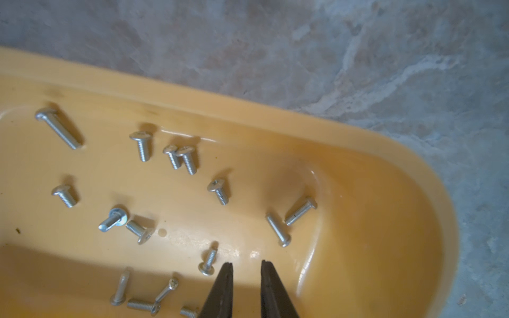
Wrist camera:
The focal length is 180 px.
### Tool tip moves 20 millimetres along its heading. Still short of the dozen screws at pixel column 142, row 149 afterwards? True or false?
True.

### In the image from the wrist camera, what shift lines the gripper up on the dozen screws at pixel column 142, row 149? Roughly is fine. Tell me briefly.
I'd say 64 millimetres left and 49 millimetres up.

